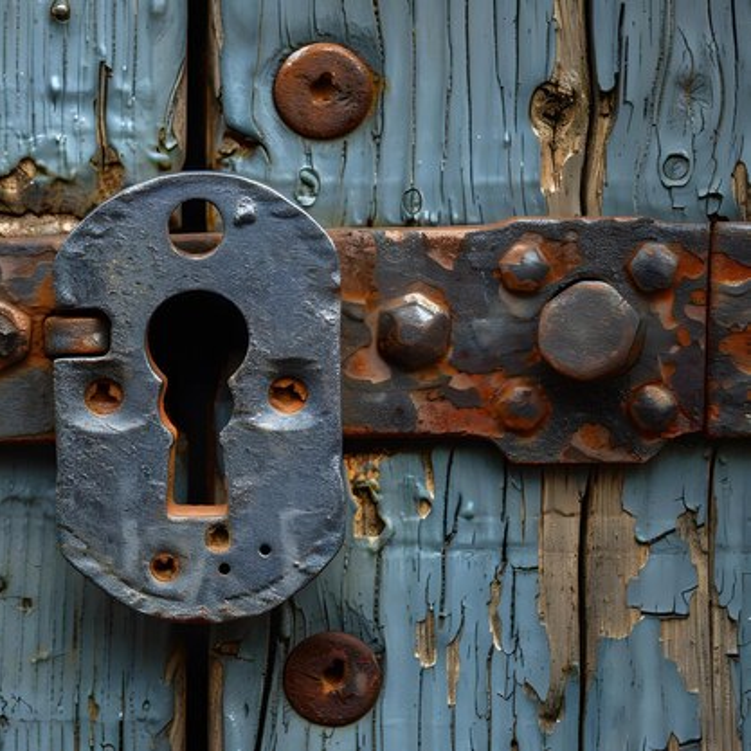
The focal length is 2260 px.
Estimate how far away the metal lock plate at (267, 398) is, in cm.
50.2
